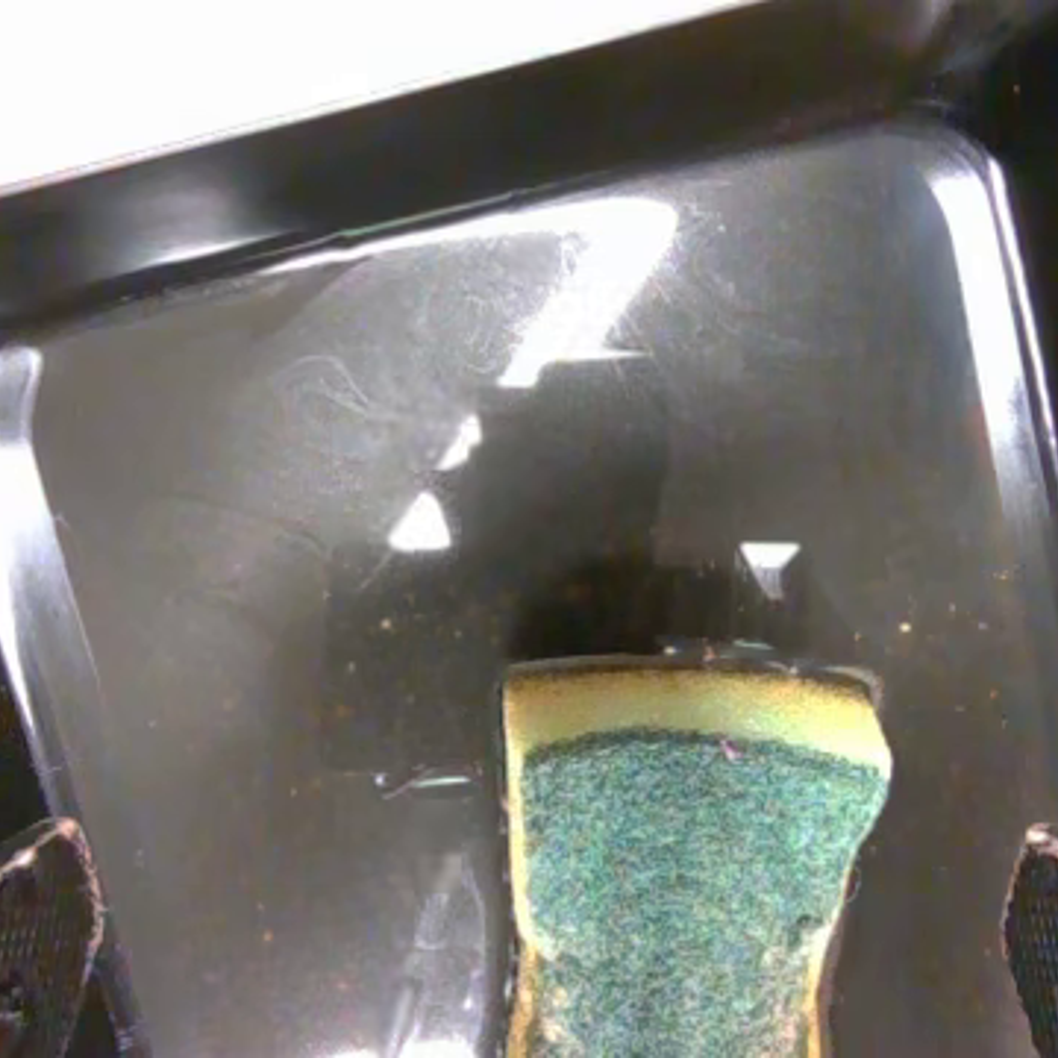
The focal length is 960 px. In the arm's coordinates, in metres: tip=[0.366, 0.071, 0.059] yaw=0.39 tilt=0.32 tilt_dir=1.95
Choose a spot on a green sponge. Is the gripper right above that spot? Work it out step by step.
Green sponge: pixel (695, 774)
Where the gripper would land: (546, 766)
Offset right in the picture ≈ 0.020 m
Offset up in the picture ≈ -0.001 m
Picture right, in the arm's axes = (cos(yaw), sin(yaw)) = (cos(0.39), sin(0.39)) = (0.925, 0.380)
Picture up, in the arm's axes = (-sin(yaw), cos(yaw)) = (-0.380, 0.925)
Move = offset right * picture right + offset up * picture up = 0.020 * (0.925, 0.380) + (-0.001) * (-0.380, 0.925) = (0.019, 0.007) m
Goal = tip + move = (0.366, 0.071) + (0.019, 0.007) = (0.385, 0.078) m
Length of the move = sqrt(0.019^2 + 0.007^2) = 0.02025 m
Lined up (within 0.02 m)? 0.02025 >= 0.02, so no
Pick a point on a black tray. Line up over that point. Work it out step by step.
Black tray: pixel (277, 424)
Where the gripper would land: (546, 766)
Offset right in the picture ≈ -0.042 m
Offset up in the picture ≈ 0.044 m
Picture right, in the arm's axes = (cos(yaw), sin(yaw)) = (cos(0.39), sin(0.39)) = (0.925, 0.380)
Picture up, in the arm's axes = (-sin(yaw), cos(yaw)) = (-0.380, 0.925)
Move = offset right * picture right + offset up * picture up = -0.042 * (0.925, 0.380) + 0.044 * (-0.380, 0.925) = (-0.056, 0.025) m
Goal = tip + move = (0.366, 0.071) + (-0.056, 0.025) = (0.310, 0.096) m
Length of the move = sqrt((-0.056)^2 + 0.025^2) = 0.061 m
Already lined up (within 0.02 m)? 0.061 >= 0.02, so no
